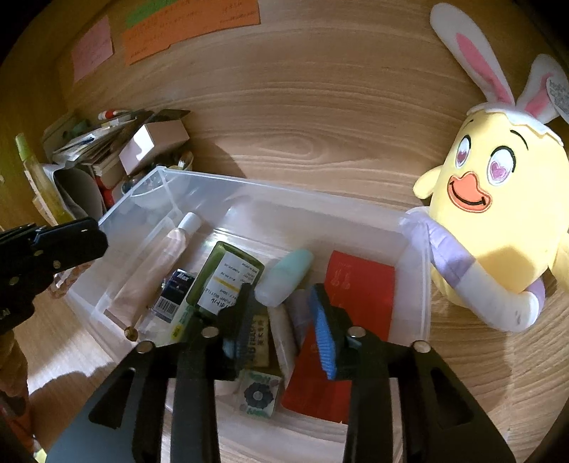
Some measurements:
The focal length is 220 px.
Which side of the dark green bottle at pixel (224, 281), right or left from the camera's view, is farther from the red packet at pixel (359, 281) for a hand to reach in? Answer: Left.
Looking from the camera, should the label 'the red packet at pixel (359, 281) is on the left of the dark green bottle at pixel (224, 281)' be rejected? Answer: Yes.
